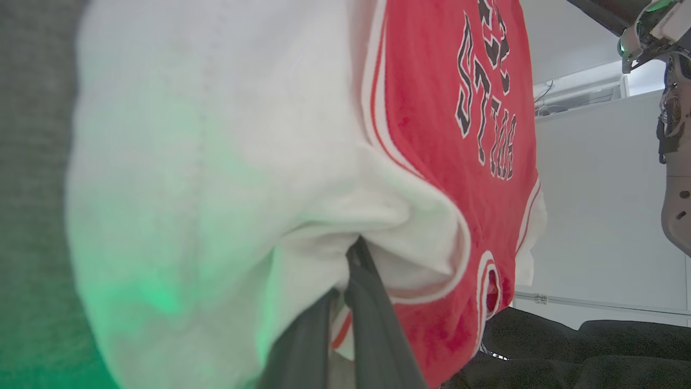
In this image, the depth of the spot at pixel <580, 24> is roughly 730 millimetres.
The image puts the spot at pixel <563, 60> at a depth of 912 millimetres.
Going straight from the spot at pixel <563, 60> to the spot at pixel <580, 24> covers 206 millimetres.
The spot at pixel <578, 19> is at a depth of 718 millimetres.
